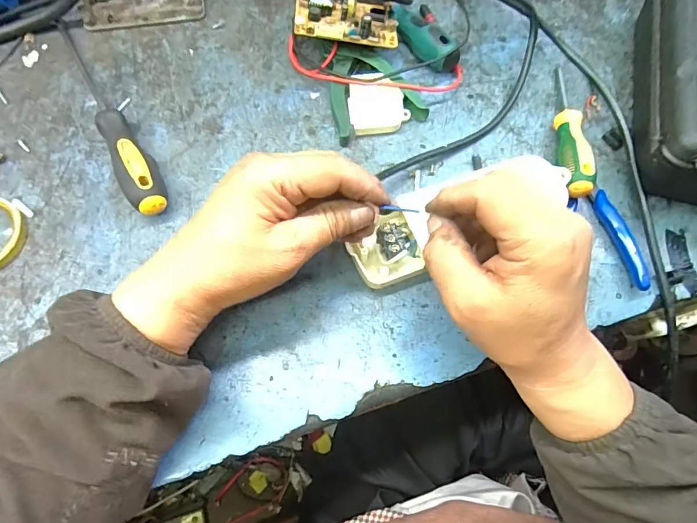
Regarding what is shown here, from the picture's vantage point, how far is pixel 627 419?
0.828ft

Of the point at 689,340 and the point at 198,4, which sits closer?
the point at 198,4

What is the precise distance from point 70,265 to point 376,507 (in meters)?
0.350

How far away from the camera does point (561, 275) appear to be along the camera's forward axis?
0.222 metres

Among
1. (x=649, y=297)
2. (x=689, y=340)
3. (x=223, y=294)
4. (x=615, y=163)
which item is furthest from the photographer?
(x=689, y=340)

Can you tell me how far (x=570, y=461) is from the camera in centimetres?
25.9

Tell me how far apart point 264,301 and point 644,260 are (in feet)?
1.015

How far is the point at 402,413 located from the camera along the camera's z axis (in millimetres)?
428

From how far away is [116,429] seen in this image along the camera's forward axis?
236 mm

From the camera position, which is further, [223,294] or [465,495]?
[465,495]

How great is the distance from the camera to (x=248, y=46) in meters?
0.439

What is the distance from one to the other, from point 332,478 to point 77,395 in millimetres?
327

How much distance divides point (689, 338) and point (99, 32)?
4.633ft

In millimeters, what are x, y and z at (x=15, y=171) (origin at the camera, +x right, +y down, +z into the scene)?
(-294, -80, 381)

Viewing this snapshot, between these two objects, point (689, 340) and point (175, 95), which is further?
point (689, 340)

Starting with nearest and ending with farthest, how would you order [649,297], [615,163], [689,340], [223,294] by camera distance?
[223,294]
[649,297]
[615,163]
[689,340]

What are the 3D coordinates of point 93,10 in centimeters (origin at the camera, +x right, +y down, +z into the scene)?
(-26.0, -25.5, 43.8)

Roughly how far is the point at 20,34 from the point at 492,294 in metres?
0.519

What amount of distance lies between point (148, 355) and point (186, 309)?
3.2 cm

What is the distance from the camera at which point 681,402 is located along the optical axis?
1.151 m

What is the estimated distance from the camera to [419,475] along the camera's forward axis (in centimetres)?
43.5

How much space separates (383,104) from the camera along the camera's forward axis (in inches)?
15.78

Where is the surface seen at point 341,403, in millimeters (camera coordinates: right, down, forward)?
(-5, 102, 310)
